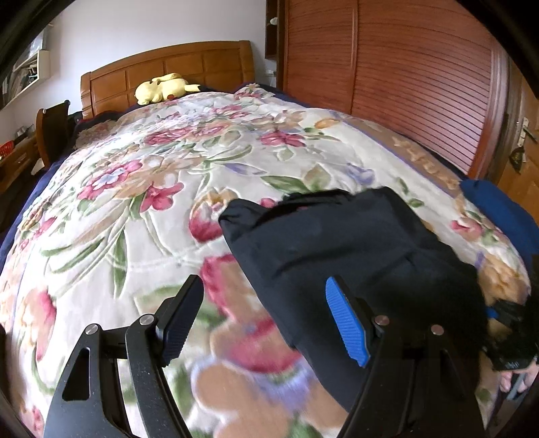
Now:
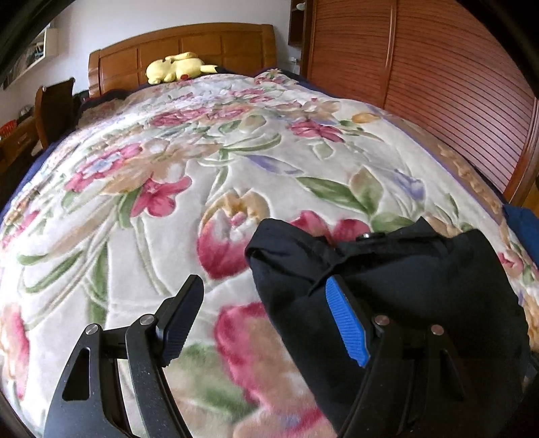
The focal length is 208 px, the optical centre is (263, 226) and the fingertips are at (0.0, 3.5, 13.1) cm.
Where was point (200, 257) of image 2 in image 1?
[191, 231]
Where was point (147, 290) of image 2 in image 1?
[155, 254]
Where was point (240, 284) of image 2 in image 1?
[217, 244]
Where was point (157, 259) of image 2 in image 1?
[162, 235]
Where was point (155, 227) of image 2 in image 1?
[159, 216]
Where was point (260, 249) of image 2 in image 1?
[226, 216]
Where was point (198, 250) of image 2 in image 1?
[190, 227]
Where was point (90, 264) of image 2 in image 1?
[111, 244]
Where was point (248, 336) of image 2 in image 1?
[222, 273]
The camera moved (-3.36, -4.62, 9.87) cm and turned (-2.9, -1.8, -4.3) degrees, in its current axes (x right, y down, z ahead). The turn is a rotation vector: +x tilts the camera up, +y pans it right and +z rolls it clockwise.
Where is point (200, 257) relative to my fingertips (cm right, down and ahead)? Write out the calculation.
In image 1: (191, 231)
Lens distortion: small
Corrected for the turn = (191, 231) rotated by (2.9, 1.8, 4.3) degrees = (198, 215)
Shift in y = 215 - 257 = -42 px
Pixels from centre = 215 - 226 = -11 px
Depth = (focal length × move down - pixels from centre × move ahead) / shift = (208 × (-4.62) - (-11) × 9.87) / (-42) = (-960.96 - (-108.57)) / (-42) = -852.39 / (-42) = 20.3 cm
Right of the camera ≈ -6.4 cm
Down from the camera ≈ 3.1 cm
Offset = (right, down, depth) - fingertips = (-6.4, 3.1, 20.3) - (0.0, 3.5, 13.1) = (-6.4, -0.4, 7.2) cm
Between the fingers? no
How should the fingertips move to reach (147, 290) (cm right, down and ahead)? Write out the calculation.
In image 1: (155, 254)
Lens distortion: too large to triangulate
Depth ≈ 16.7 cm
Right of the camera ≈ -10.9 cm
Down from the camera ≈ 6.0 cm
Offset = (right, down, depth) - fingertips = (-10.9, 6.0, 16.7) - (0.0, 3.5, 13.1) = (-10.9, 2.5, 3.6) cm
Between the fingers? no
